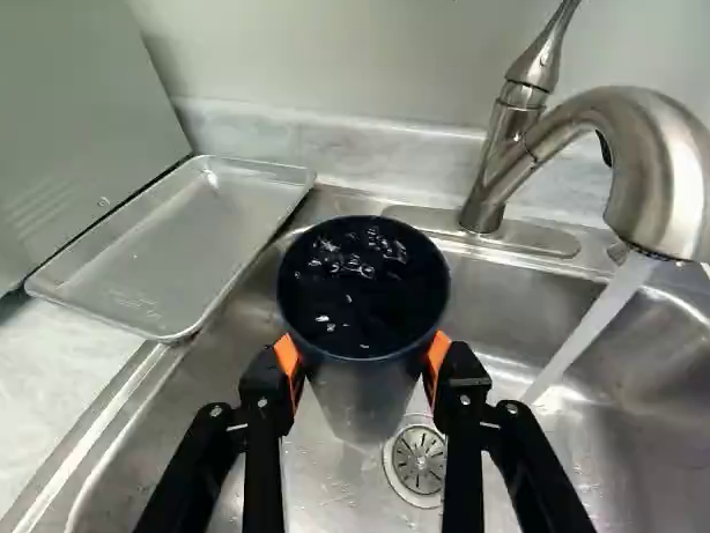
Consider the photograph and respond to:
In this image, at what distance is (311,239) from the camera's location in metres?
0.126

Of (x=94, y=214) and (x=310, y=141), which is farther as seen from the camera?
(x=310, y=141)

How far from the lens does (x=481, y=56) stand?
1.124 feet

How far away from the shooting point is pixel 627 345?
341 mm

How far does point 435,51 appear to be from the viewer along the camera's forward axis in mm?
353

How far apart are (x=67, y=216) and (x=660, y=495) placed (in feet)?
2.487

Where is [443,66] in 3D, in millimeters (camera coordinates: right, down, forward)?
(113, -254, 362)

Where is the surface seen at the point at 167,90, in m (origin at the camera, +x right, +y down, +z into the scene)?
(-0.327, -0.305, 0.498)

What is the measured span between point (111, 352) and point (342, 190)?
363 mm

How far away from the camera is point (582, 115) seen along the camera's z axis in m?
0.172

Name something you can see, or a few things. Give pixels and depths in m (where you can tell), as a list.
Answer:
- faucet (662,167): 0.120 m
- shallow metal tray (171,252): 0.372 m
- dark blue cup (365,392)

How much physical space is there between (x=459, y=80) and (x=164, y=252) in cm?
44.7

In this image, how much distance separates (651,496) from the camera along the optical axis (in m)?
0.279

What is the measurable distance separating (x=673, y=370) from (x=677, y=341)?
0.115ft

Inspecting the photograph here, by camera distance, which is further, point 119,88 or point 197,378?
point 119,88

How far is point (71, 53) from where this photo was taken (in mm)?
309

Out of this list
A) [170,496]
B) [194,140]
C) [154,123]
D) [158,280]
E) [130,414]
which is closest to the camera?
[170,496]

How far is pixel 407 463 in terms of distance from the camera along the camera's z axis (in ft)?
1.248
